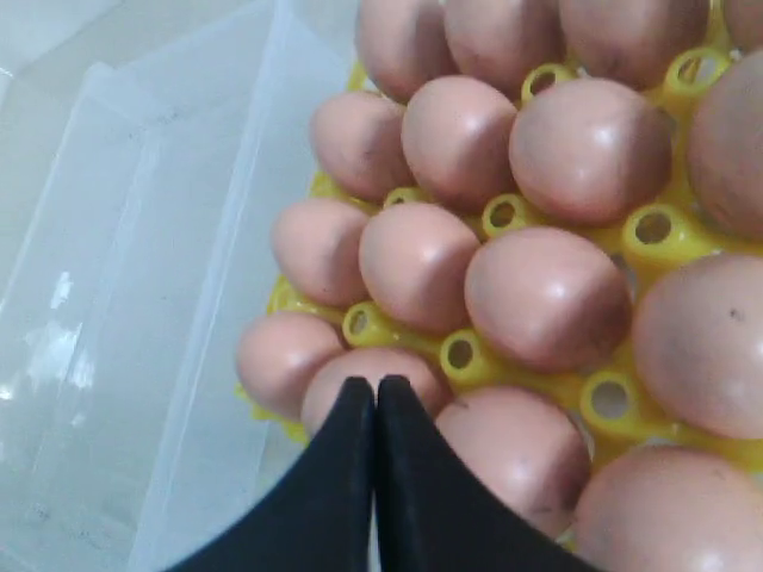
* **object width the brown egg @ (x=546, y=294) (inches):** 1.8
